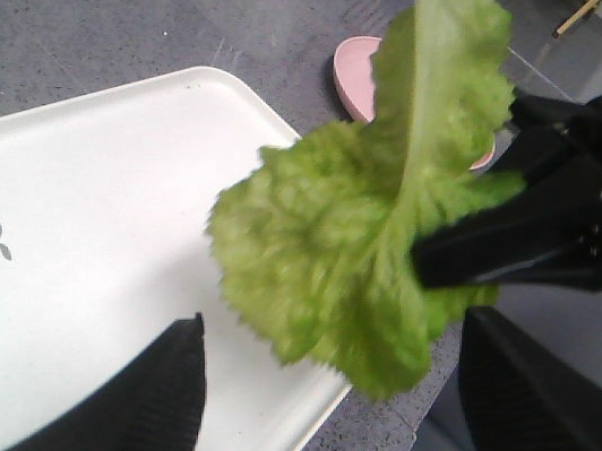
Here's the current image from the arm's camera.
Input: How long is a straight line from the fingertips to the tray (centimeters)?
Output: About 29.3 cm from the tray.
